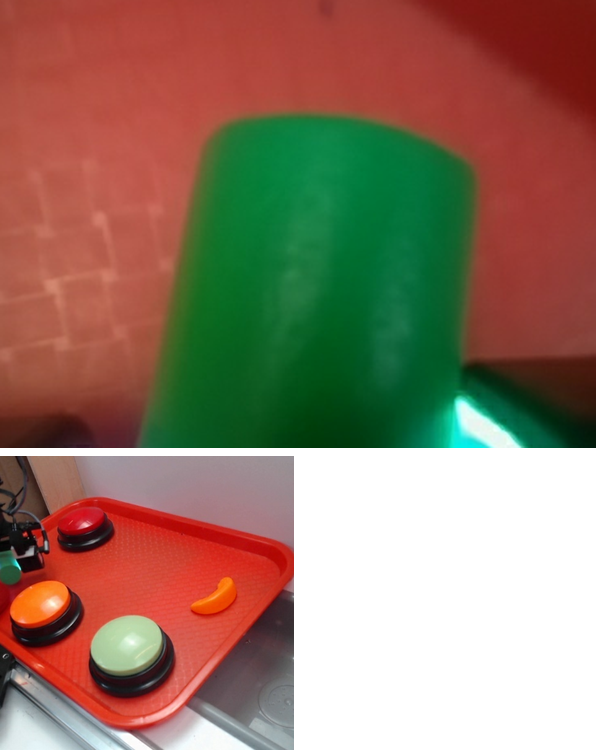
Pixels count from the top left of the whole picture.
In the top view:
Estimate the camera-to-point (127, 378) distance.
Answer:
3.7 inches
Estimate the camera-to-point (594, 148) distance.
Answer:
4.2 inches
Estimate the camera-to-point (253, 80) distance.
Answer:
4.1 inches
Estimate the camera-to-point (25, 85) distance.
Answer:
4.0 inches
